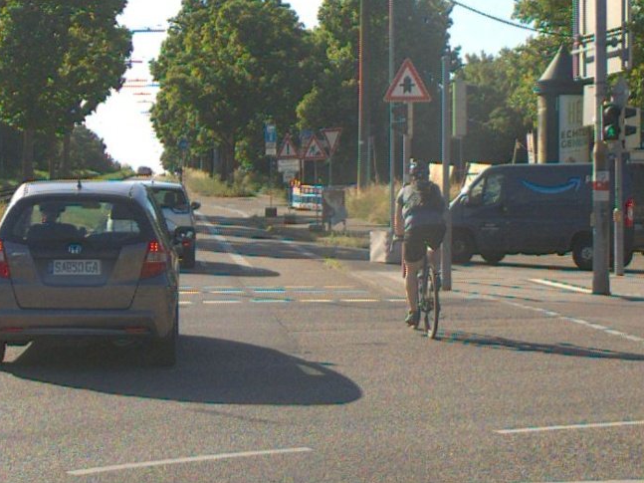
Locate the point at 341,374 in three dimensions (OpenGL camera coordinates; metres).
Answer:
(0.15, -1.00, -12.75)

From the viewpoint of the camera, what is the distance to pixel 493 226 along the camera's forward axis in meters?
36.1

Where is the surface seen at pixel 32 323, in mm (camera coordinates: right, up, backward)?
(-2260, -612, -12442)

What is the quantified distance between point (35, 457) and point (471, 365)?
5.60 metres

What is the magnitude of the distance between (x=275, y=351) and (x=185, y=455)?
5.75 metres

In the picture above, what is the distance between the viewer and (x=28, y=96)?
161 ft

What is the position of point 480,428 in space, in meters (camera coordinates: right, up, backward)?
(0.94, -1.06, -9.75)

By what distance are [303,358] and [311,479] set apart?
5.72m

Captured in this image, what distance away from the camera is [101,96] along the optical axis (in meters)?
60.4

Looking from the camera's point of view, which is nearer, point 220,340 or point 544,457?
point 544,457

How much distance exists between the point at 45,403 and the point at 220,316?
709 cm

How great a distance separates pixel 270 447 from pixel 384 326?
8073 mm

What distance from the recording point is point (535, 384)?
1202 centimetres

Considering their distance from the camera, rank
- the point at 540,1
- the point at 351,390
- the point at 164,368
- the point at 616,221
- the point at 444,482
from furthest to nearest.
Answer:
the point at 540,1
the point at 616,221
the point at 164,368
the point at 351,390
the point at 444,482

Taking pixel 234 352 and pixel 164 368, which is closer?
pixel 164 368

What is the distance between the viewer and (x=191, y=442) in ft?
29.8

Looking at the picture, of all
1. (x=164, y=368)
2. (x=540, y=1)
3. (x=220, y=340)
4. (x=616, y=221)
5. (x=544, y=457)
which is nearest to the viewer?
(x=544, y=457)

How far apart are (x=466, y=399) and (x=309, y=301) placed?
9.52 m

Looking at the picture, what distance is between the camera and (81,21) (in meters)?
46.5

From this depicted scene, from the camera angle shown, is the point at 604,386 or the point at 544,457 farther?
the point at 604,386

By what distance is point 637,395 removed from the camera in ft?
37.7

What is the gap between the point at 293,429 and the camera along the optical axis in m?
9.65

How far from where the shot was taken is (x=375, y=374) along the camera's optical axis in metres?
12.7
